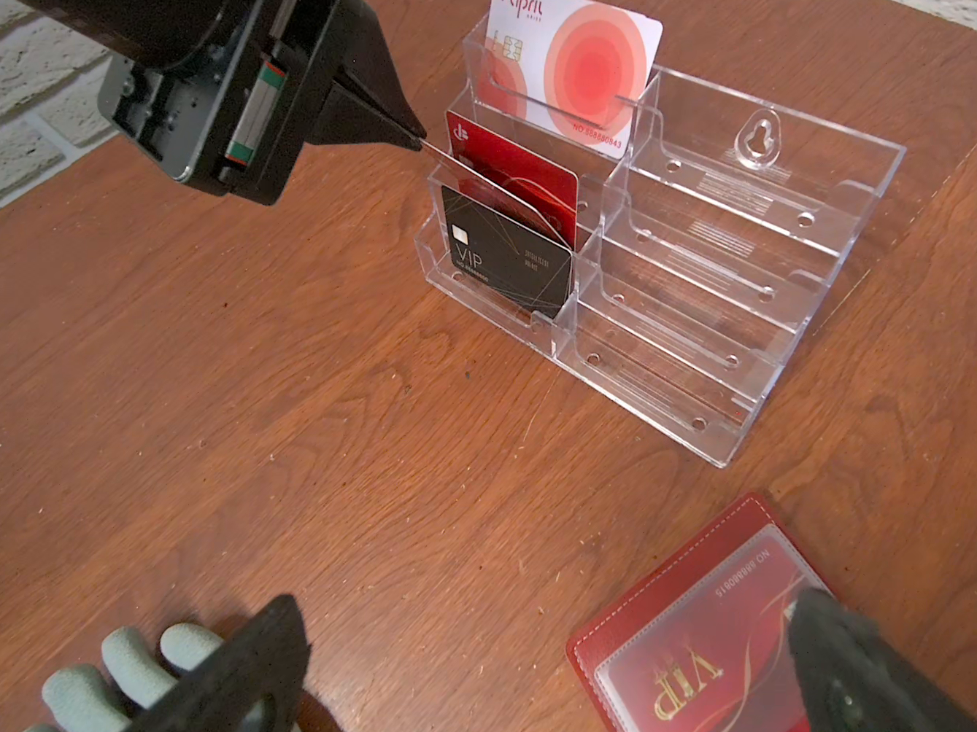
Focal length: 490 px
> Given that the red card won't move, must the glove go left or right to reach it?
right
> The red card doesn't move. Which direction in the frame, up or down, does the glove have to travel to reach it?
up
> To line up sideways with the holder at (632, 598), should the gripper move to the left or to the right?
right
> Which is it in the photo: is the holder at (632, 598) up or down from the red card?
down
